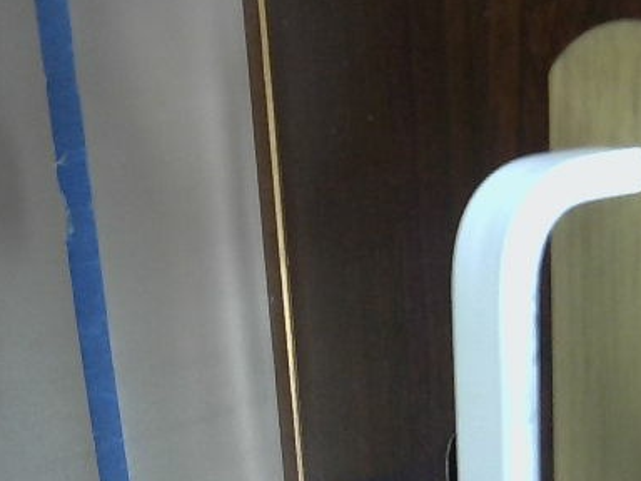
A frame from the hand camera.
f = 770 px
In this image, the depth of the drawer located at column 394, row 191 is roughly 207 millimeters.
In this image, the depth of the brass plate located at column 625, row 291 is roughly 139 millimeters.
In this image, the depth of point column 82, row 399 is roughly 251 millimeters.
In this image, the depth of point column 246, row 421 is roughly 284 millimeters.
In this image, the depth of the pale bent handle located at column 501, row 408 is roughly 126 millimeters.
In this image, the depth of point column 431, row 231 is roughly 196 millimeters.
